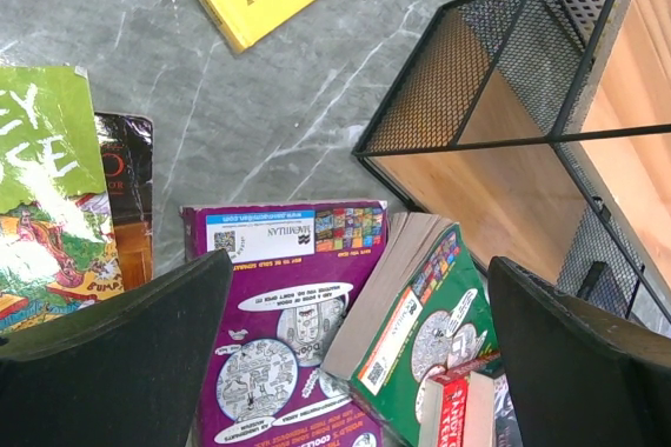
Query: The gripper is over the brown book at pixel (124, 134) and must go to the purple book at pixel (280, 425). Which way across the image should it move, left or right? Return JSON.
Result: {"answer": "right"}
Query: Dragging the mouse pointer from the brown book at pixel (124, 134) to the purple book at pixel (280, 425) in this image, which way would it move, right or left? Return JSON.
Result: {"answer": "right"}
